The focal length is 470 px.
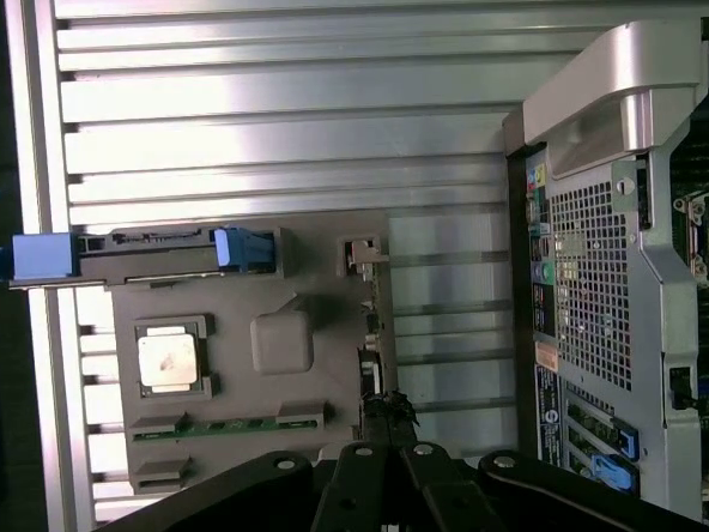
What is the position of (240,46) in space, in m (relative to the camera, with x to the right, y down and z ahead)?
(-0.090, -0.173, 0.372)

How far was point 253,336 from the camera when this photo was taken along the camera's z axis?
0.761 ft

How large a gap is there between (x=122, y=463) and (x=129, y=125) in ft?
0.89

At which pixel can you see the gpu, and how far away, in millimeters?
[371, 338], 303 millimeters

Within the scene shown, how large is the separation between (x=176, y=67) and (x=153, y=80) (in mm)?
21

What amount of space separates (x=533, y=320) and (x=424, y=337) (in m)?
0.09

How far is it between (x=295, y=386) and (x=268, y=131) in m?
0.20

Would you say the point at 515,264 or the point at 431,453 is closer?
the point at 431,453

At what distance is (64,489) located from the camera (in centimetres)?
37.7

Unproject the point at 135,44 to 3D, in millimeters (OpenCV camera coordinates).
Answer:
(-172, -174, 374)

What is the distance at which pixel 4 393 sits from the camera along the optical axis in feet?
4.07

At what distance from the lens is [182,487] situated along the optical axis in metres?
0.35

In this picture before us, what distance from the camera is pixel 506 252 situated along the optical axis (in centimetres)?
37.6

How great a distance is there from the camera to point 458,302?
1.238 feet

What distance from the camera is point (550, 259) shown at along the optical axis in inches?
12.83

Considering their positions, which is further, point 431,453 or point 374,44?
point 374,44

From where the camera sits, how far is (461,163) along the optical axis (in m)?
0.37
